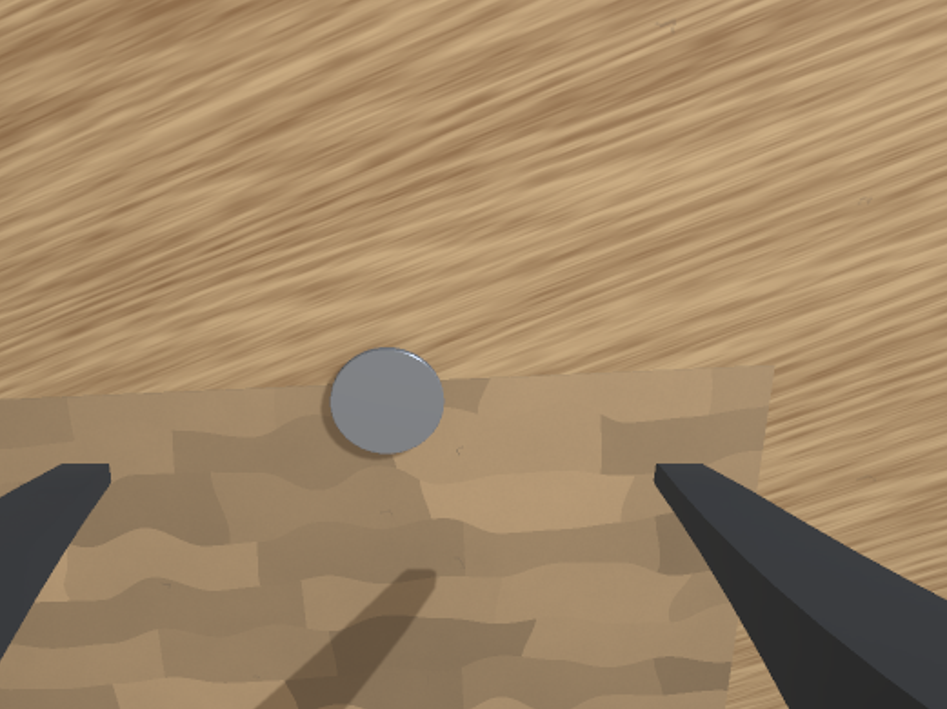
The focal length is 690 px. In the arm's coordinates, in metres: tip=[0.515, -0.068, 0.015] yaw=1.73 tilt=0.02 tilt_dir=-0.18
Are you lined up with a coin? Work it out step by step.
Coin: at (386, 400)
Spot straight below the gripper: (384, 392)
Offset right in the picture ≈ 0.001 m
Offset up in the picture ≈ -0.002 m
Picture right, in the arm's axes = (cos(yaw), sin(yaw)) = (cos(1.73), sin(1.73)) = (-0.159, 0.987)
Picture up, in the arm's axes = (-sin(yaw), cos(yaw)) = (-0.987, -0.159)
Move = offset right · picture right + offset up · picture up = 0.001 · (-0.159, 0.987) + (-0.002) · (-0.987, -0.159) = (0.002, 0.001) m
Target = tip + move = (0.515, -0.068) + (0.002, 0.001) = (0.517, -0.067) m
Length of the move = √(0.002² + 0.001²) = 0.002 m
Lined up (within 0.02 m)? 0.002 < 0.02, so yes
